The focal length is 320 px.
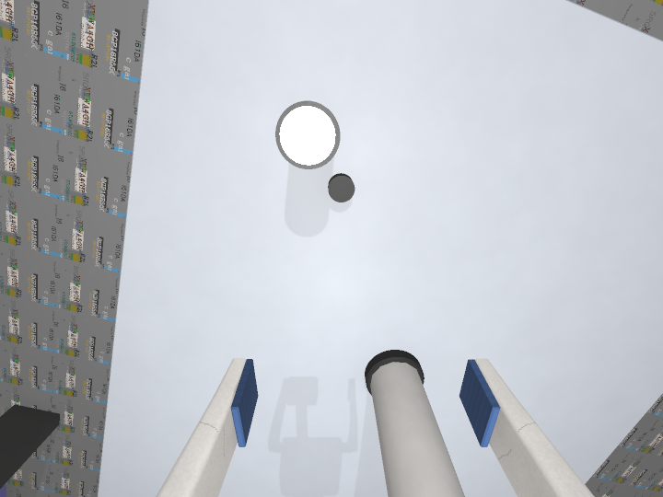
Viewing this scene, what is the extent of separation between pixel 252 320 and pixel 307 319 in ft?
0.26

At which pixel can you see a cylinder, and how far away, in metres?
(341, 188), 0.382 metres

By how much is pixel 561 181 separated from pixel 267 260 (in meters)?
0.40

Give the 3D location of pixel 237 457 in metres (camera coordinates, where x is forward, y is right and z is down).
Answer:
(0.568, -0.168, 0.373)

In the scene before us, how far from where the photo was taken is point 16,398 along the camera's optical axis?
1.29 metres

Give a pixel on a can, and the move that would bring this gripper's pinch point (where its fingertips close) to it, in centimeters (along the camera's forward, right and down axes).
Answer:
(308, 134), offset (13.8, -2.9, -13.9)

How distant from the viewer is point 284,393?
51.9cm

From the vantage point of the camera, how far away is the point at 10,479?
1.45 metres

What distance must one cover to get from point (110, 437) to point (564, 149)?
81.6 cm

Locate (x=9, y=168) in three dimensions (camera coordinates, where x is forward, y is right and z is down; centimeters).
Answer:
(97.9, -98.7, -24.4)

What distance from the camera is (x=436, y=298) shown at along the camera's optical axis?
18.19 inches

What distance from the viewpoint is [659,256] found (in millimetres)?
443

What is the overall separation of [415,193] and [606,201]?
0.820 ft

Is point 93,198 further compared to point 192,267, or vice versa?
point 93,198

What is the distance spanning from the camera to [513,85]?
1.204 ft

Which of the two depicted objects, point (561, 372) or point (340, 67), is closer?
point (340, 67)

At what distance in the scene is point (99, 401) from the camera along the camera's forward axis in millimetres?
1298

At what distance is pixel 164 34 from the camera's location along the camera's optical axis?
1.135 feet

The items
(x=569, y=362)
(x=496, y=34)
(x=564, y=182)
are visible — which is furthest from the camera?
(x=569, y=362)
